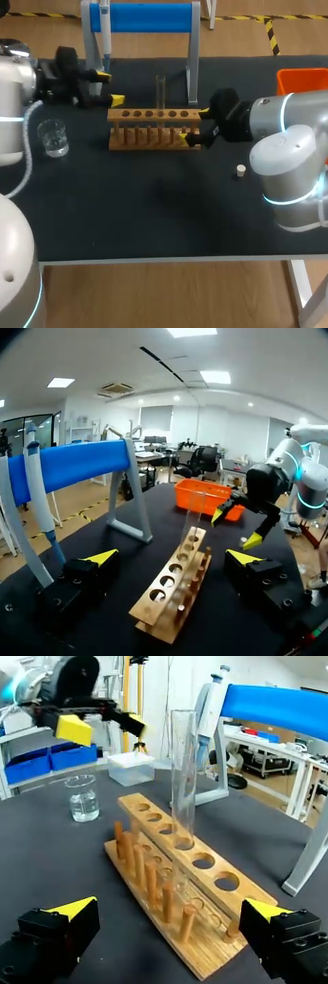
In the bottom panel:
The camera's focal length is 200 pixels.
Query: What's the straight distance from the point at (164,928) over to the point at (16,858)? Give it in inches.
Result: approximately 12 in
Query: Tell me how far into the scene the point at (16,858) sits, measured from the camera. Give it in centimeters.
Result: approximately 29 cm
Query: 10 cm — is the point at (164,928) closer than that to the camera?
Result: no
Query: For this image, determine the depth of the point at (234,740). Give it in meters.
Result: approximately 1.90 m
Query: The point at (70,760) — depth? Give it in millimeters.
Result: approximately 1525 mm
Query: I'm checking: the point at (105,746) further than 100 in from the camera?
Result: no
